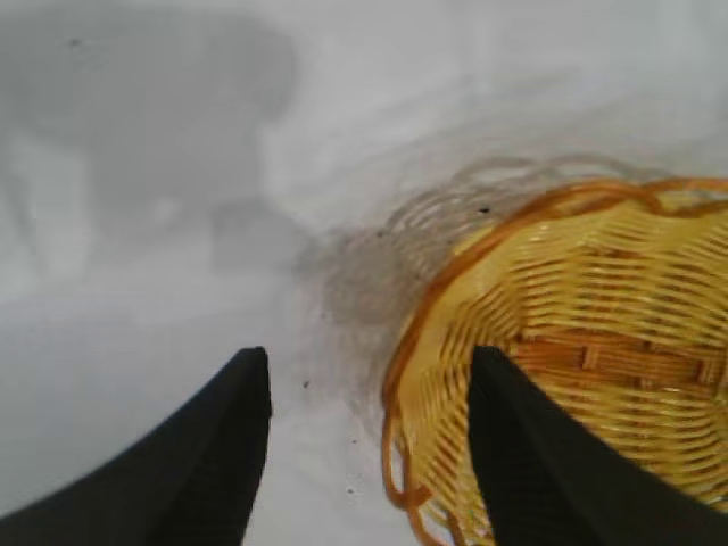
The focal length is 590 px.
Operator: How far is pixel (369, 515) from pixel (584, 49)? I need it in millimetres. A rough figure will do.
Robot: 161
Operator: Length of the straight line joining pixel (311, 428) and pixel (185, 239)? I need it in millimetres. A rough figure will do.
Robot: 70
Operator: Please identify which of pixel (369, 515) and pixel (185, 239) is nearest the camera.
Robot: pixel (185, 239)
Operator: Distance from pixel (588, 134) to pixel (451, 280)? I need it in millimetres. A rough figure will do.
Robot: 62
